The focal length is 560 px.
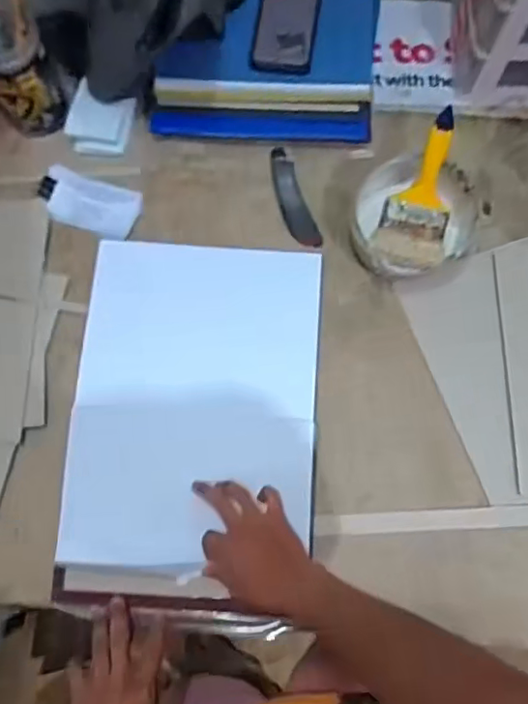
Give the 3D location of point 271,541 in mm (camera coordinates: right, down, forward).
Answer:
(8, 198, 576)

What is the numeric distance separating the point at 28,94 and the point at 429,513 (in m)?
0.695

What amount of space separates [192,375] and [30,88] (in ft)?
1.336

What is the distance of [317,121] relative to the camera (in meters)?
0.751

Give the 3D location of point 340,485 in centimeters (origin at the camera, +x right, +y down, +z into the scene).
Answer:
(8.8, 15.4, 63.6)

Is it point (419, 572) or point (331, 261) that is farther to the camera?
point (331, 261)

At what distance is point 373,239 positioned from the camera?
647mm

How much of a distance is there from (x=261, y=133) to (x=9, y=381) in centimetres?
45.3

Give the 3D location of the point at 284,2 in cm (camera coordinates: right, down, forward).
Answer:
(2.7, -46.5, 76.1)

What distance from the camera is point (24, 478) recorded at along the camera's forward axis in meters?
0.633

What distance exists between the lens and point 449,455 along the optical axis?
632mm

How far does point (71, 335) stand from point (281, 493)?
32.1cm

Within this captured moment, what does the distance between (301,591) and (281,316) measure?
310 mm

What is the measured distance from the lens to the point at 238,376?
2.165 ft

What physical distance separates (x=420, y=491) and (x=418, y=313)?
26.6 cm

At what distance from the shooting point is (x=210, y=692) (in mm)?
656

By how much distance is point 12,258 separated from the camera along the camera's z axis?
697 millimetres

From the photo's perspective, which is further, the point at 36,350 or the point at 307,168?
the point at 307,168

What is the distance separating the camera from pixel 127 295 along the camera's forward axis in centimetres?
67.3

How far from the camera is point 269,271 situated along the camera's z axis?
0.697 metres
